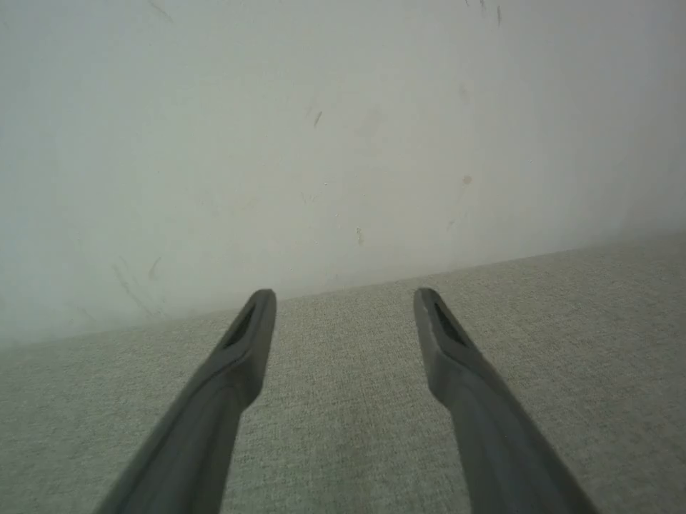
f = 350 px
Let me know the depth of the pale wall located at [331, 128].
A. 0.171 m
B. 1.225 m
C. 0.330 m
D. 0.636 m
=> C
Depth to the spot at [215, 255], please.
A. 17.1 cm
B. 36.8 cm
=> B
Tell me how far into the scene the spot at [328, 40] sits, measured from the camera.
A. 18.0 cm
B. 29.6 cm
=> B
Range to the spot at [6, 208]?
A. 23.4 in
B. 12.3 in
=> B
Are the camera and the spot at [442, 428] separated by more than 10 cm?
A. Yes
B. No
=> A
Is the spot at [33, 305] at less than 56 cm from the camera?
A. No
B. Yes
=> B
